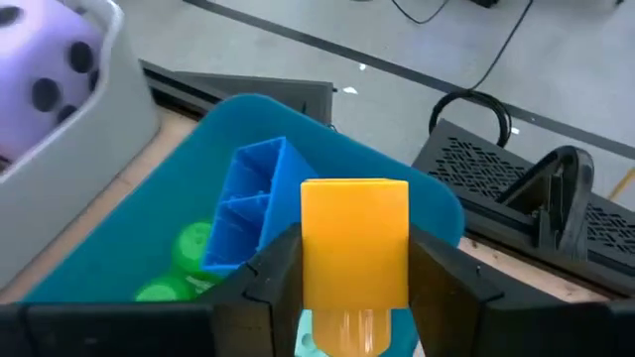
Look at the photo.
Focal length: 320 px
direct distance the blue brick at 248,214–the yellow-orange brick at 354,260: 0.070 metres
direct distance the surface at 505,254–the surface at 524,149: 1.373 metres
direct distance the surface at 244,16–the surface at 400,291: 1.890 metres
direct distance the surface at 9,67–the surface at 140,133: 0.071 metres
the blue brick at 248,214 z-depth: 0.147 metres
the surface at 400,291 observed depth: 0.092 metres
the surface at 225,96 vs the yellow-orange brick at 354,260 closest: the yellow-orange brick at 354,260
